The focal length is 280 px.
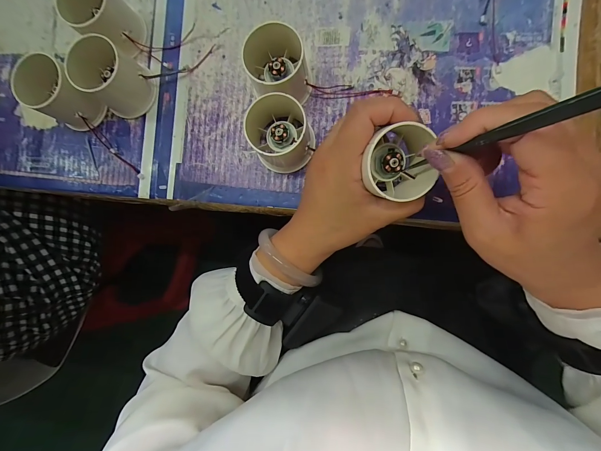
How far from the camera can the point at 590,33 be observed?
0.239 m

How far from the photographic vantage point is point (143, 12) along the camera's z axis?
0.959 ft

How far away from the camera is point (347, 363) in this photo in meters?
0.214

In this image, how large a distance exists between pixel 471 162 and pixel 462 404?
155mm

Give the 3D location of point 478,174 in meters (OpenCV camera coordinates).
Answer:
(0.100, -0.029, 0.158)

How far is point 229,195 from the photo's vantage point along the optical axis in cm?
27.8

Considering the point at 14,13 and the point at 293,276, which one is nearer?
the point at 293,276

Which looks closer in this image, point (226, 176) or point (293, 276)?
point (293, 276)

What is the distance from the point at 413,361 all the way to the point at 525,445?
0.072 meters

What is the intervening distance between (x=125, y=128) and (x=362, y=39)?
254 millimetres

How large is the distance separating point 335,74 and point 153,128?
191 millimetres

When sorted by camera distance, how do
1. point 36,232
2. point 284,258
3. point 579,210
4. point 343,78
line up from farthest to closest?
point 36,232 → point 343,78 → point 284,258 → point 579,210

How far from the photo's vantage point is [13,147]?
31.2 cm

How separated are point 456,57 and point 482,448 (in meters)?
0.297

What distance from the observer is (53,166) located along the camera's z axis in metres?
0.303

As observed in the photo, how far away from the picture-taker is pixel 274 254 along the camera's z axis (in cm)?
23.8

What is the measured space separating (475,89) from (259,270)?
24.9cm

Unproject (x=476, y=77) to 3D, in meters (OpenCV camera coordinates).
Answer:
(0.156, -0.131, 0.250)

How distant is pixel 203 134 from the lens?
0.926 ft

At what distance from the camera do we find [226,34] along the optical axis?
0.923 feet

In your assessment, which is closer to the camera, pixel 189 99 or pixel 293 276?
pixel 293 276

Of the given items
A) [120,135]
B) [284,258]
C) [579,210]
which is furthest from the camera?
[120,135]

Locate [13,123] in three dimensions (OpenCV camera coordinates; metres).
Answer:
(-0.319, -0.113, 0.313)
